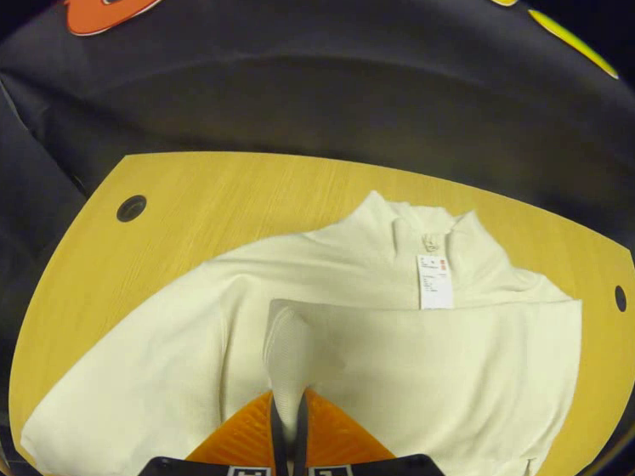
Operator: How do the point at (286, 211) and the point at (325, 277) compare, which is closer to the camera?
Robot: point at (325, 277)
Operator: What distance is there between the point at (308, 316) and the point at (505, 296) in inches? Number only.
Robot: 9.2
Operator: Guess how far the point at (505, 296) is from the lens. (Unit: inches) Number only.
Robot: 10.3
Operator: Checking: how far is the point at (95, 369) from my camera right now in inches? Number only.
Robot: 8.2
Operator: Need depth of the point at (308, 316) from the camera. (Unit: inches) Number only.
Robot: 9.8
